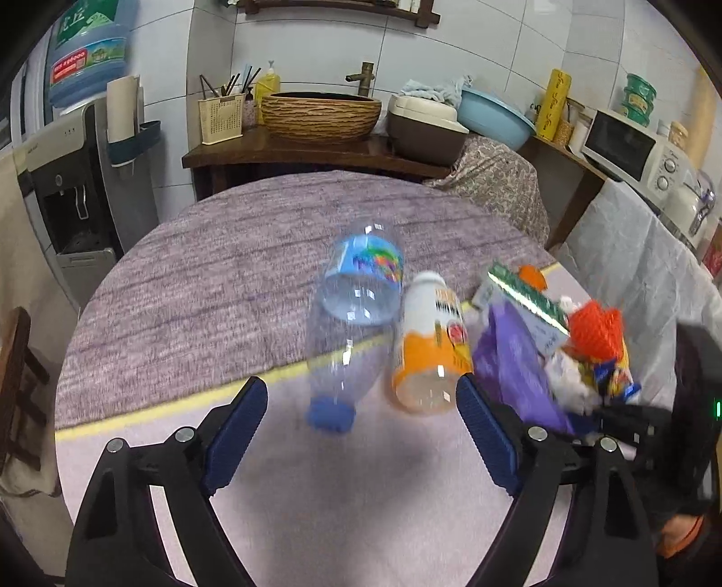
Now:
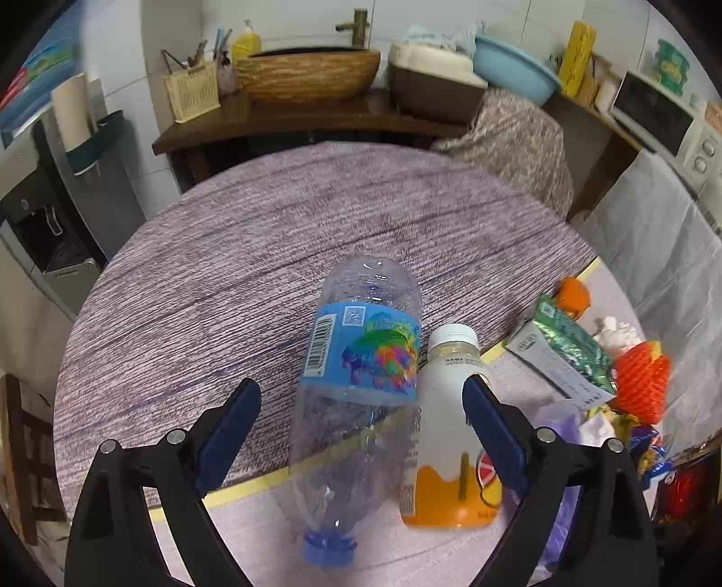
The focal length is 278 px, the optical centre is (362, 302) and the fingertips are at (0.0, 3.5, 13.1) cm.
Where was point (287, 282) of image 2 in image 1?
[306, 251]
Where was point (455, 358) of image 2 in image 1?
[428, 282]
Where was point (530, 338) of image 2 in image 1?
[488, 289]
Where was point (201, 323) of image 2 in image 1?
[237, 269]
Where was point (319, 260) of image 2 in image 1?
[330, 240]
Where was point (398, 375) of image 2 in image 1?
[388, 274]
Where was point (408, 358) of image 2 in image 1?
[394, 268]
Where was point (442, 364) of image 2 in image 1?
[420, 286]
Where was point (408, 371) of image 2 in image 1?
[395, 275]
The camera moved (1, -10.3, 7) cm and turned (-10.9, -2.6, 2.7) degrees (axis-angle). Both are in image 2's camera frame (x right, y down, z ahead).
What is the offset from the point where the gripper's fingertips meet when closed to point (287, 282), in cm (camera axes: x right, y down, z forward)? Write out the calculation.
In image 1: (306, 251)
Lens distortion: small
Without the rotation = (306, 251) rotated by (10.9, 2.6, -2.7) degrees = (313, 197)
Disparity in y = 197 − 282 = -85 px
Pixels from centre = 197 − 302 = -105 px
Depth = (focal length × move down − pixels from centre × move ahead) / disparity = (278 × (-10.3) − (-105) × 7) / (-85) = (-2863.4 − (-735)) / (-85) = -2128.4 / (-85) = 25.0 cm
Right of the camera ≈ -6.9 cm
Down from the camera ≈ -1.8 cm
From the fingertips = (right, down, depth) − fingertips = (-6.9, -1.8, 25.0) − (0.0, 3.5, 13.1) = (-6.9, -5.3, 11.9) cm
Between the fingers? no
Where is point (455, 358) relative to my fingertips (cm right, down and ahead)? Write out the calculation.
In image 1: (428, 282)
Lens distortion: small
Without the rotation = (428, 282) rotated by (10.9, 2.6, -2.7) degrees = (442, 223)
Disparity in y = 223 − 358 = -135 px
Pixels from centre = 223 − 302 = -79 px
Depth = (focal length × move down − pixels from centre × move ahead) / disparity = (278 × (-10.3) − (-79) × 7) / (-135) = (-2863.4 − (-553)) / (-135) = -2310.4 / (-135) = 17.1 cm
Right of the camera ≈ 6.0 cm
Down from the camera ≈ 3.6 cm
From the fingertips = (right, down, depth) − fingertips = (6.0, 3.6, 17.1) − (0.0, 3.5, 13.1) = (6.0, 0.1, 4.0) cm
Between the fingers? no
